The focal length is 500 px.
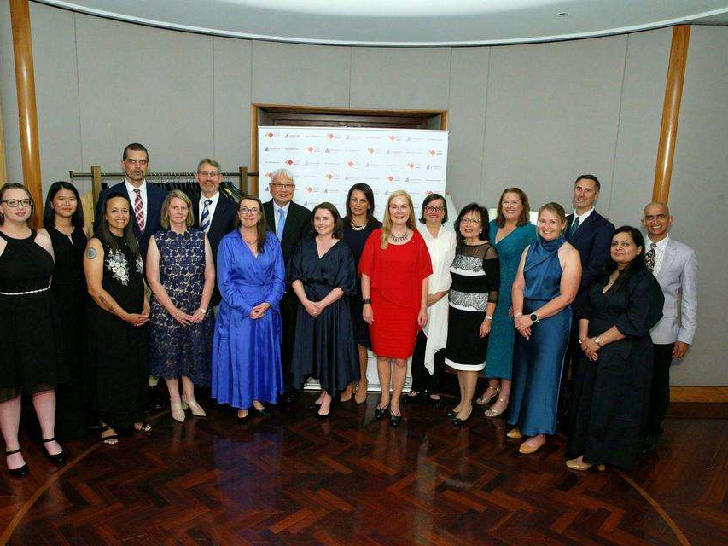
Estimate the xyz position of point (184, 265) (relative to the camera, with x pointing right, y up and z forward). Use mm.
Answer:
(-1235, 50, 3404)

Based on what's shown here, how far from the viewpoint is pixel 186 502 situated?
271 cm

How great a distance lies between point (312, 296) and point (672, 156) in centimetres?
340

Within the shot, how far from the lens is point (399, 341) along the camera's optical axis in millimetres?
3586

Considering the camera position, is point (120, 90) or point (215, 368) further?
point (120, 90)

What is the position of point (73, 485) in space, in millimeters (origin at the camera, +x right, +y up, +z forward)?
(-1678, -1226, 2841)

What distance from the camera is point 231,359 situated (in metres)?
3.50

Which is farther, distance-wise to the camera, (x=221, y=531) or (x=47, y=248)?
(x=47, y=248)

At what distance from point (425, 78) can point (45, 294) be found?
418cm

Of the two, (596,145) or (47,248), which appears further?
(596,145)

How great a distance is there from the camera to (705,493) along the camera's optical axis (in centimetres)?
308

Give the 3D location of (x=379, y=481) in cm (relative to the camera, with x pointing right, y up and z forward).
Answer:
(9, -125, 298)

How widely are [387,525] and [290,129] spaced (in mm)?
3414

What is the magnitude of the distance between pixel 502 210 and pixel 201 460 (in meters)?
2.67

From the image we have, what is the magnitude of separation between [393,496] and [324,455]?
23.7 inches

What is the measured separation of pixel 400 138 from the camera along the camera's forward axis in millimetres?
4624

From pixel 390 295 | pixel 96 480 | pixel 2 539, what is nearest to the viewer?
pixel 2 539

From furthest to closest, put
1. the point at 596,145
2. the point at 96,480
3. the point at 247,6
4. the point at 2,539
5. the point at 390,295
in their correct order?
the point at 596,145 → the point at 247,6 → the point at 390,295 → the point at 96,480 → the point at 2,539

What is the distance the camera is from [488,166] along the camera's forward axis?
541 cm

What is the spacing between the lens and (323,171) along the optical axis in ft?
15.3

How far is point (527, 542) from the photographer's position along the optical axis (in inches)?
98.9

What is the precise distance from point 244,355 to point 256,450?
25.4 inches

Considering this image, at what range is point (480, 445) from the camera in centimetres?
349
